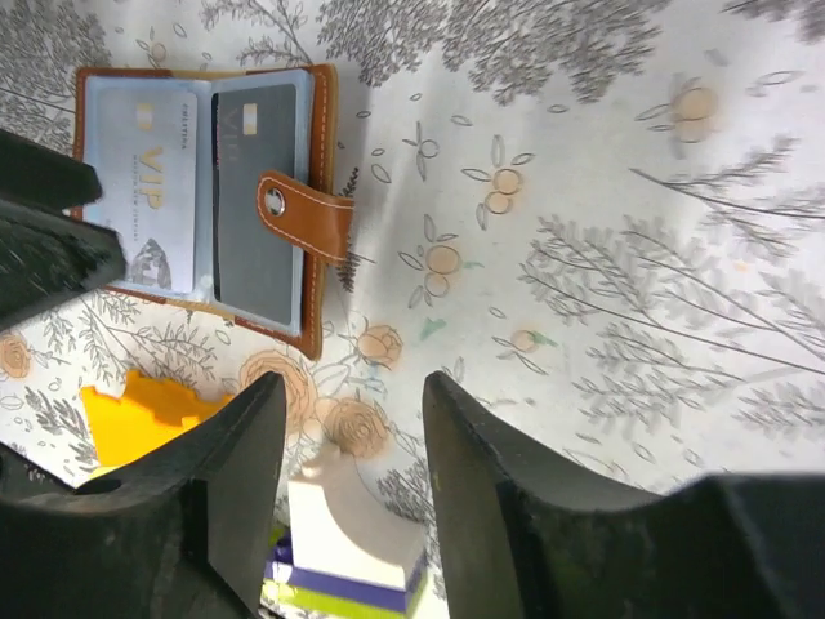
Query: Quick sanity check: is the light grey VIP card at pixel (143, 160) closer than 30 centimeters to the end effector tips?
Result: yes
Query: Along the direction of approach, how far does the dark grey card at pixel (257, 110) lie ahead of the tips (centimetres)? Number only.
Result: 10.7
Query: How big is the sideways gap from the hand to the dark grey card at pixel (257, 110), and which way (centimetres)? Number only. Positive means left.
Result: +3.6
